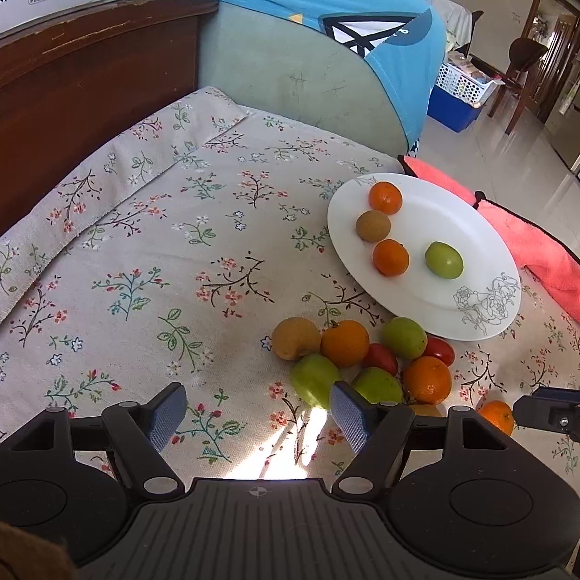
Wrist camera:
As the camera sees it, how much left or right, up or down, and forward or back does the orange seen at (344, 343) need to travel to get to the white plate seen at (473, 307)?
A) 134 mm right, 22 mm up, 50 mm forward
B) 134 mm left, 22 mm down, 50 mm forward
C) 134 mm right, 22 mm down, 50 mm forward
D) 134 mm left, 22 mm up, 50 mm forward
A
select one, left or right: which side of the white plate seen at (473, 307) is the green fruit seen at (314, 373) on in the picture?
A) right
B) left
B
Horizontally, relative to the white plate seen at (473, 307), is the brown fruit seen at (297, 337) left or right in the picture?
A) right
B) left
B
